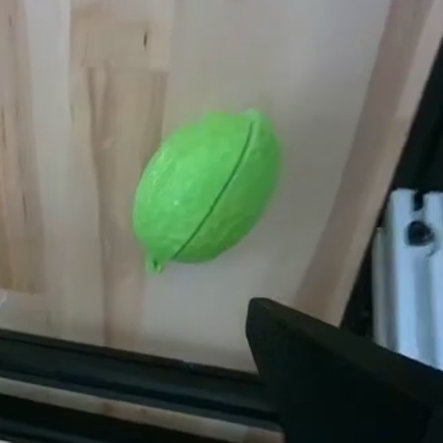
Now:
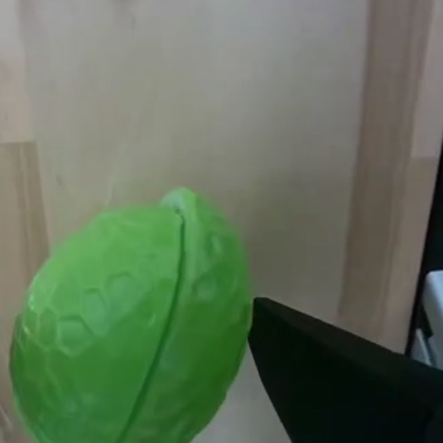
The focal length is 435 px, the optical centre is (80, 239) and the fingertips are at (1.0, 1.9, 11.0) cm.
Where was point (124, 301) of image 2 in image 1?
[213, 155]
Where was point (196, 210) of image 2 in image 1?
[259, 119]
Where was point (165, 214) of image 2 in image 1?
[241, 119]
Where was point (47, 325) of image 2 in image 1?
[166, 164]
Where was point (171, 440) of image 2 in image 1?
[224, 236]
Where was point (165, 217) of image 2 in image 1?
[241, 120]
